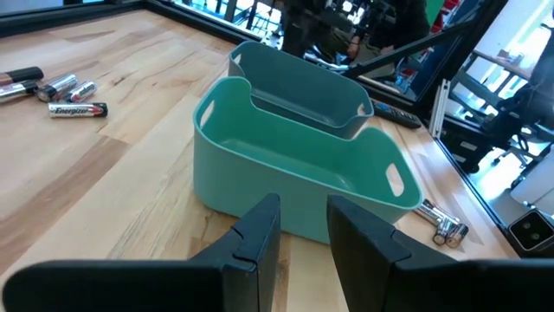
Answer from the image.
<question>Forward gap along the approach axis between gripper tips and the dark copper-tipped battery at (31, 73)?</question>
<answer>8 in</answer>
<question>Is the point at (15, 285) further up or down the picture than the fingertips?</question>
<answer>down</answer>
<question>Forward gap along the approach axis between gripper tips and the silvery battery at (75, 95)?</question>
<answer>8 in</answer>
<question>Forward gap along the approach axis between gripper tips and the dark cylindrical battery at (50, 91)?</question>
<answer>7 in</answer>
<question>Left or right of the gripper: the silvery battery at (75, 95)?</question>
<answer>left</answer>
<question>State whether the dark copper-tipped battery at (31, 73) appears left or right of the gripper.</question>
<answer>left</answer>
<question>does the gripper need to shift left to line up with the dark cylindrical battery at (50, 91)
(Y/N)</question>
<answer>Y</answer>
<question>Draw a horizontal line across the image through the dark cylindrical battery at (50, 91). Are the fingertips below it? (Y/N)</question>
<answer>Y</answer>
